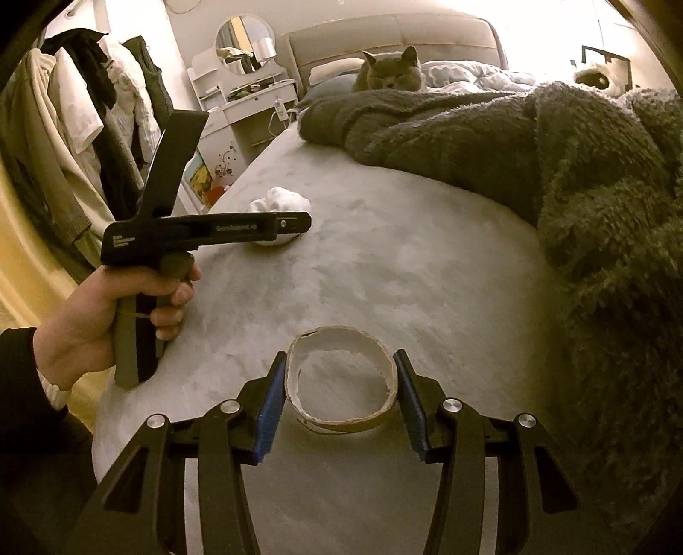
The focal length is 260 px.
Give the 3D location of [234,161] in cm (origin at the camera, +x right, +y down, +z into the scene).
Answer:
(-73.1, -86.2, 154.1)

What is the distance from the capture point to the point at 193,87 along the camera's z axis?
1258mm

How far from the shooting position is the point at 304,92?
129.6cm

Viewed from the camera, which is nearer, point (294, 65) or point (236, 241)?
point (236, 241)

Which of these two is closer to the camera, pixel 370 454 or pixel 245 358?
pixel 370 454

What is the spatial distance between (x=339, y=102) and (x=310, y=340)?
416mm

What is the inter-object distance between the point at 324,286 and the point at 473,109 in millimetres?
214

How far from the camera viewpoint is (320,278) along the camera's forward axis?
0.194 meters

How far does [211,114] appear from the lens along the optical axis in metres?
1.281

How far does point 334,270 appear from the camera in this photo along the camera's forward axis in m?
0.196

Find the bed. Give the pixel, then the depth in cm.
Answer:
(384, 264), 18.7 cm

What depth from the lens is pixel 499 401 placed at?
0.099m

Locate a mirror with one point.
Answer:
(243,41)

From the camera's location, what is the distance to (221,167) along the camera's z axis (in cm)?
155.8

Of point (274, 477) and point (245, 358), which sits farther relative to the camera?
point (245, 358)

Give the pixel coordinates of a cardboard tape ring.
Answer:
(341,380)

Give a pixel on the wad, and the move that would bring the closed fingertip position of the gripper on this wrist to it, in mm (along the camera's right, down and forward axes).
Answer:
[280,201], offset (-56, -115, 97)

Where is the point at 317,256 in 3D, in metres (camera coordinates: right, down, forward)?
(-0.019, -0.025, 0.214)

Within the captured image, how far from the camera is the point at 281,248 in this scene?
0.238 meters

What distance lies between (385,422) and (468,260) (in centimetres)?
12.0
